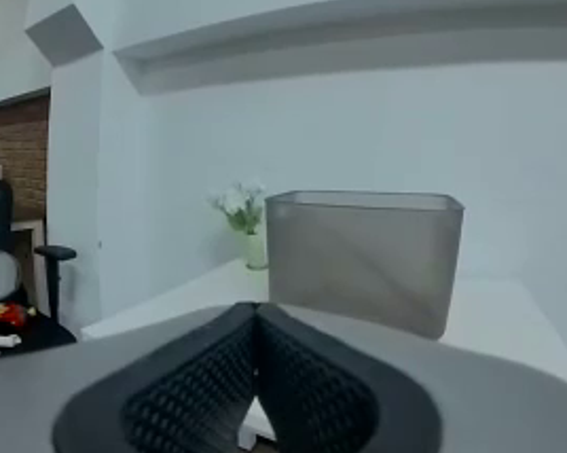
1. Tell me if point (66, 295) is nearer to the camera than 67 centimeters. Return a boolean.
false
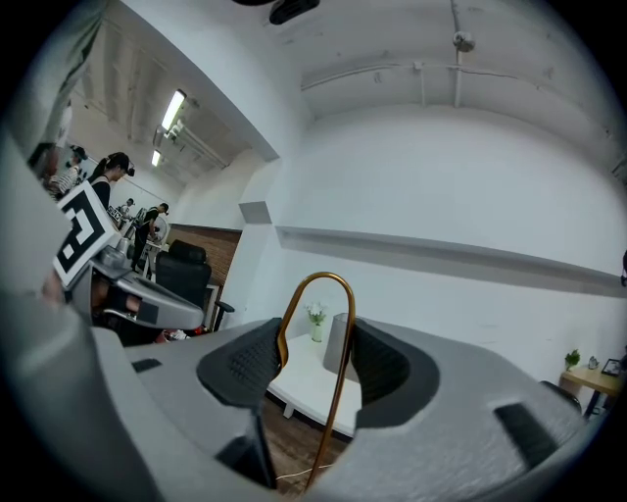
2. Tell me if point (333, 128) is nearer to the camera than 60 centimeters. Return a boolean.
false
